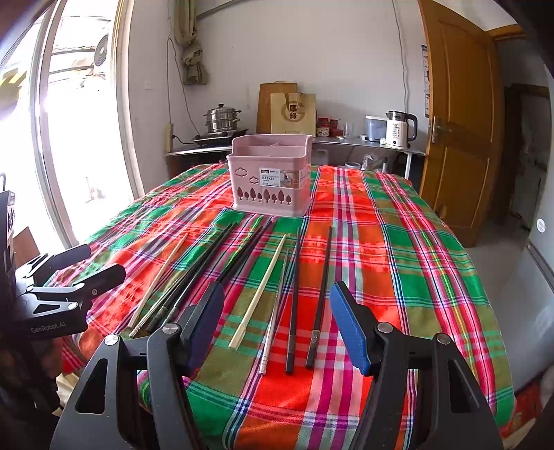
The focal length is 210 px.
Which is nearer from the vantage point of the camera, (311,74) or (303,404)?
(303,404)

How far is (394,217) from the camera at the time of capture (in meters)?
0.36

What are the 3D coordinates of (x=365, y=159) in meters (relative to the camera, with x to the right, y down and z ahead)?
(0.657, -0.535, 1.403)

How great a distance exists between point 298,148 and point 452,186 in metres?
1.42

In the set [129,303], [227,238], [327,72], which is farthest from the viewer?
[327,72]

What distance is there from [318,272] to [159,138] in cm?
160.3

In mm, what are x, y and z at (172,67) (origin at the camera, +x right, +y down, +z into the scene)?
(-827, -1324, 1176)

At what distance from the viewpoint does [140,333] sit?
176mm

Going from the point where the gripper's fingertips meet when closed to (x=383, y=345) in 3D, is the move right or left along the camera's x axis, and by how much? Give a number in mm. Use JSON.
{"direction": "right", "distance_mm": 39}

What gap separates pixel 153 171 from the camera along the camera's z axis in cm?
136.5

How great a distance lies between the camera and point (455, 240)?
28.7 cm

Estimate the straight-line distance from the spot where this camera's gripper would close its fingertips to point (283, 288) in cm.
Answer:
11.3

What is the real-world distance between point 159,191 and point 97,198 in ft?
11.78

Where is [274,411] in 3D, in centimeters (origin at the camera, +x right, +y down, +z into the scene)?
(-0.1, 13.5, 11.9)

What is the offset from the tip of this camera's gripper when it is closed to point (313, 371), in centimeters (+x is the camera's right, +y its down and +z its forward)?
(3.1, 8.1, 2.1)

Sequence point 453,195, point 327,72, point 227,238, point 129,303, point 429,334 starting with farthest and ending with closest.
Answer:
point 327,72 > point 453,195 > point 227,238 > point 129,303 > point 429,334

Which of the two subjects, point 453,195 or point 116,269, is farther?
point 453,195

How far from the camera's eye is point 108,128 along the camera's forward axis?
1.04m

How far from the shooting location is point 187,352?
2.48 inches

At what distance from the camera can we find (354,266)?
0.26m

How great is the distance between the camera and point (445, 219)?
4.053 ft

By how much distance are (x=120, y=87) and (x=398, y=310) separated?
1.74 metres

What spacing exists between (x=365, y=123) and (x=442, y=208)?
2.768 feet

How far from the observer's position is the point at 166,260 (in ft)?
0.93

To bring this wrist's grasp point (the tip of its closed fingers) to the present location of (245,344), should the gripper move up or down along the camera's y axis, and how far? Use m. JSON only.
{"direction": "down", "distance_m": 0.068}

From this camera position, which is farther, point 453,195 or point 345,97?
point 345,97

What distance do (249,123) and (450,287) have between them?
5.906ft
